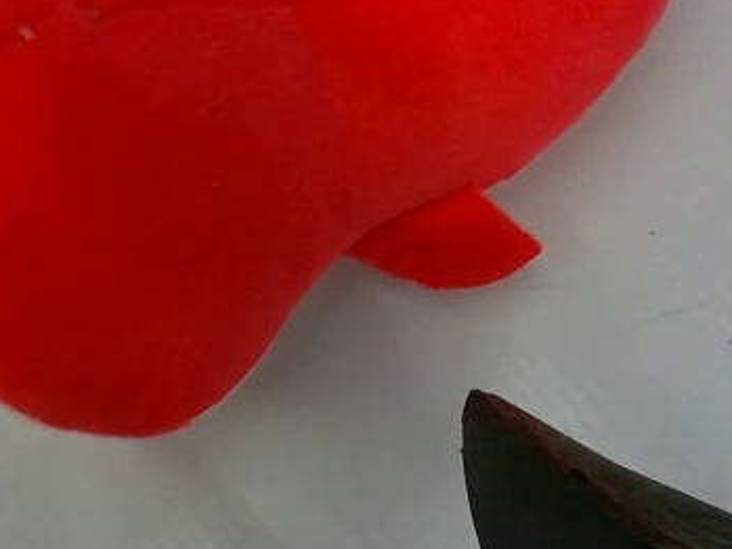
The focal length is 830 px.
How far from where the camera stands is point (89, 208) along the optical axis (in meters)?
0.15

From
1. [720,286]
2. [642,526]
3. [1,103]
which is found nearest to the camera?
[642,526]

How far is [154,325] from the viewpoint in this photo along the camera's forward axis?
0.16m

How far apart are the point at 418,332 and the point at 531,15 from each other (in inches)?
3.60

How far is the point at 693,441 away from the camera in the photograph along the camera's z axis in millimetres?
233

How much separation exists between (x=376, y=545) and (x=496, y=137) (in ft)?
0.39

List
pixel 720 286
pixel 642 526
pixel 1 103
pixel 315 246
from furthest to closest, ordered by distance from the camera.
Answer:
pixel 720 286
pixel 315 246
pixel 1 103
pixel 642 526

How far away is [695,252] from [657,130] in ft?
0.11

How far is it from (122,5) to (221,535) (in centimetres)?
15.4

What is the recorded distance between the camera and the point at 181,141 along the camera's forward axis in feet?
0.48

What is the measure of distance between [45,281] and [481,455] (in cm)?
8.4

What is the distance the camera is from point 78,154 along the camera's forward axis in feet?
0.47

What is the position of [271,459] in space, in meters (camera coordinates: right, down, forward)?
(-0.027, 0.053, 0.235)

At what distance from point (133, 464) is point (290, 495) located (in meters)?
0.05

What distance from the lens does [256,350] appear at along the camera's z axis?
0.18 m

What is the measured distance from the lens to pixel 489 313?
0.23 meters

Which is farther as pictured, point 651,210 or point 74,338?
point 651,210

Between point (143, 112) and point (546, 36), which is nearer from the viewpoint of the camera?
point (143, 112)

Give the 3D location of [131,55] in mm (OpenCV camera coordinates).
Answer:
(-41, -39, 144)

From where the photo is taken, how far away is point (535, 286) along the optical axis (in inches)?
9.22

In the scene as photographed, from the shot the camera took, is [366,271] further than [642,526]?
Yes

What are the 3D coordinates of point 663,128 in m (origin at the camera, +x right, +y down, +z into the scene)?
(0.078, -0.038, 0.234)

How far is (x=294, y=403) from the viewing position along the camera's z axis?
0.772 ft
